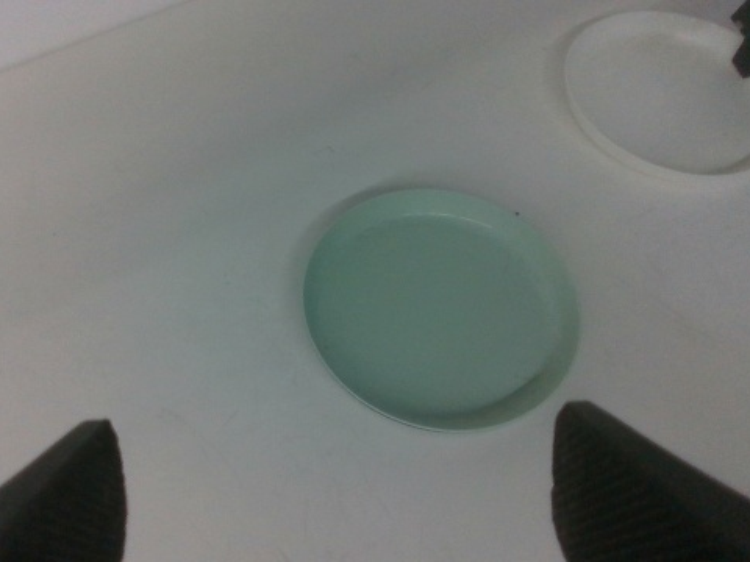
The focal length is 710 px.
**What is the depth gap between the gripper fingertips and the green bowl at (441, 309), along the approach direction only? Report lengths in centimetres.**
34.7

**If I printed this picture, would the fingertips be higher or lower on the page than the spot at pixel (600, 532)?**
higher

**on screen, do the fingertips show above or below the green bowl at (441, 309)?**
below

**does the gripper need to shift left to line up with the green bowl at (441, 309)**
no

